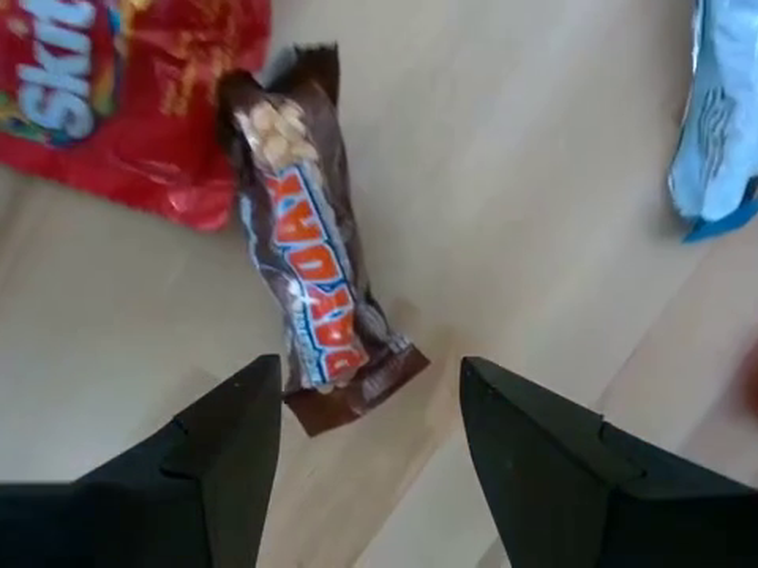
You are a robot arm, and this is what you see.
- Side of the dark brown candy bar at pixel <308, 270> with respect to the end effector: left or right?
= left
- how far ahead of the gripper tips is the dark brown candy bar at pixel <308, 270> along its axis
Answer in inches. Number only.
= 0.7
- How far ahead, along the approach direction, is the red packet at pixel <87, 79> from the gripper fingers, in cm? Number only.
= 2.1
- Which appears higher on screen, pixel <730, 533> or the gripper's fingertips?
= the gripper's fingertips
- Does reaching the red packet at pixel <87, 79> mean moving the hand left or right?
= left
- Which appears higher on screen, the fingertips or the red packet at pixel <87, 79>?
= the red packet at pixel <87, 79>
